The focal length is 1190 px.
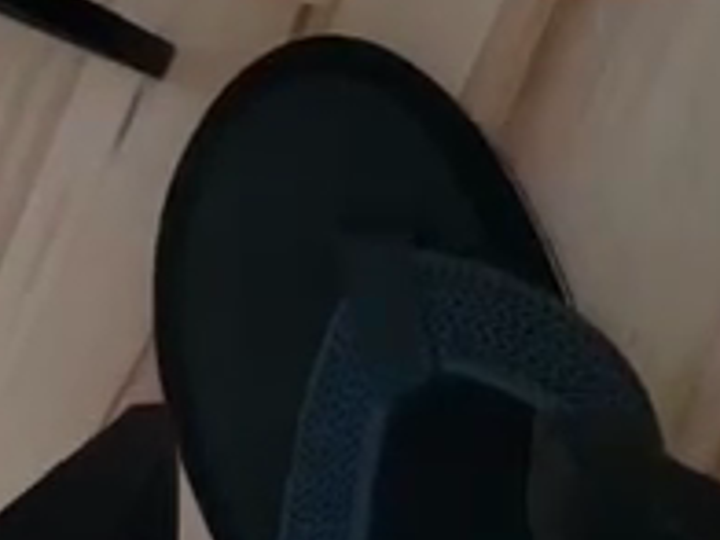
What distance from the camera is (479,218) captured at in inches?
11.46

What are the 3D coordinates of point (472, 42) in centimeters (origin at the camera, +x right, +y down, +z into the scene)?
(2.9, -6.0, 31.7)

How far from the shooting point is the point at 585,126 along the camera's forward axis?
12.01 inches

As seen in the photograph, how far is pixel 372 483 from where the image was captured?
0.837ft

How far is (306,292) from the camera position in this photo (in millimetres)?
301

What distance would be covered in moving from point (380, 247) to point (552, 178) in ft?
0.175

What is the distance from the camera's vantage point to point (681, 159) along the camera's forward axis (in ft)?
0.975

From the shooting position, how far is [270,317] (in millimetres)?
304

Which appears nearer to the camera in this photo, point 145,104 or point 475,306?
point 475,306

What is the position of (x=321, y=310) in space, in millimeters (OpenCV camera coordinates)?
(-10, 10, 299)

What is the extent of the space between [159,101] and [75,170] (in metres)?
0.034

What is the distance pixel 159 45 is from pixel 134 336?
0.084 metres

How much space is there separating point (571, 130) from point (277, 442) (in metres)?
0.108

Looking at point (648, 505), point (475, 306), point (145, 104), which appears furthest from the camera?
point (145, 104)

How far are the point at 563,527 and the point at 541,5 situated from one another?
0.233 meters

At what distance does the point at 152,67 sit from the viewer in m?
0.338

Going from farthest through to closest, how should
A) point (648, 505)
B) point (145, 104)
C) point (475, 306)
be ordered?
point (145, 104) > point (475, 306) > point (648, 505)

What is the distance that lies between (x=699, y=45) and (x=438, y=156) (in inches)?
2.70

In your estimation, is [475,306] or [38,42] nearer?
[475,306]

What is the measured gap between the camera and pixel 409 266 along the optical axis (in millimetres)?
266

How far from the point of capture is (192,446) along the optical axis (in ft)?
1.031

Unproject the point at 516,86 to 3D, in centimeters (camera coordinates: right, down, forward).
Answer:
(3.9, -4.7, 31.2)
